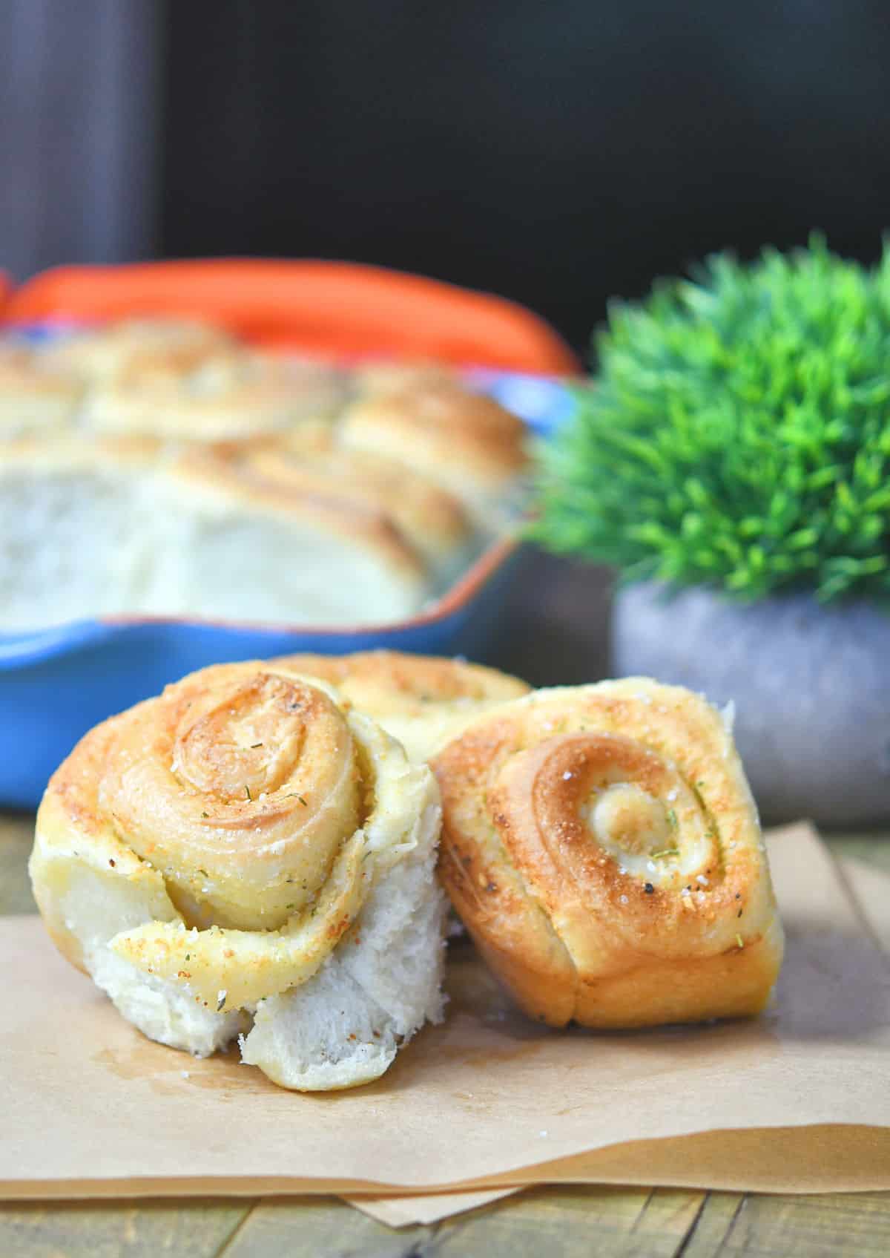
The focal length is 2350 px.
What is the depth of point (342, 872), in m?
0.425
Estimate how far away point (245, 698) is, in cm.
44.5
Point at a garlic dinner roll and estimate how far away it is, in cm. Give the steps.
Pixel: (249, 874)
Edge pixels: (94, 731), (415, 1029)
Size in pixels = √((415 - 94)² + (1029 - 731)²) = 438 px
Real size ≈ 8.0 cm
Depth = focal length · real size / size in pixels = 2350 · 8.0 / 438 = 42.9 cm
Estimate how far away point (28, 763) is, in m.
0.553
